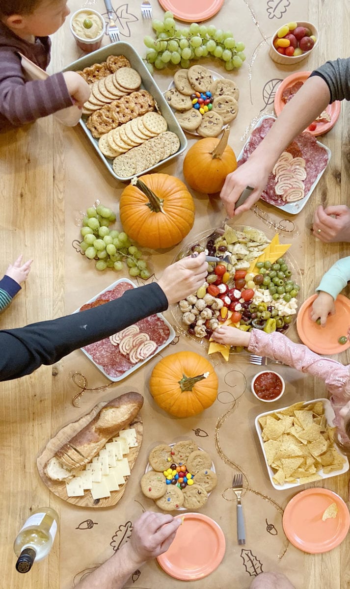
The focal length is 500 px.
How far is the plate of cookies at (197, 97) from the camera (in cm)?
205.1
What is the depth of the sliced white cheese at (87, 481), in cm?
188.7
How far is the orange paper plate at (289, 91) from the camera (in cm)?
207.4
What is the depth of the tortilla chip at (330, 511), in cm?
194.1
